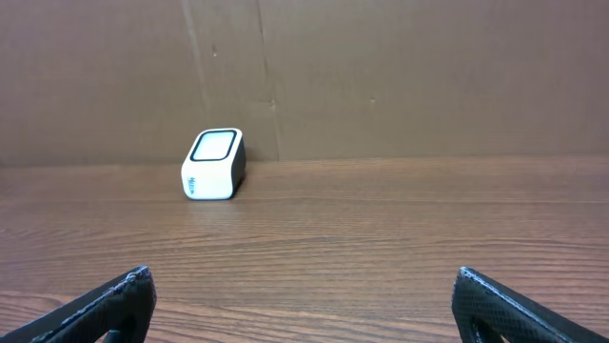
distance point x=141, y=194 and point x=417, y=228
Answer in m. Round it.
around 0.49 metres
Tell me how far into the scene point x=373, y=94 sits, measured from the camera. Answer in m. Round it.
around 0.58 metres
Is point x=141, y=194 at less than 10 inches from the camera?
no
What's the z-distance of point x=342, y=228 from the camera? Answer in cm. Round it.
around 43 centimetres
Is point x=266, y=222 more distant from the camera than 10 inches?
yes
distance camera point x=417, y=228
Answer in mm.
around 411 millimetres
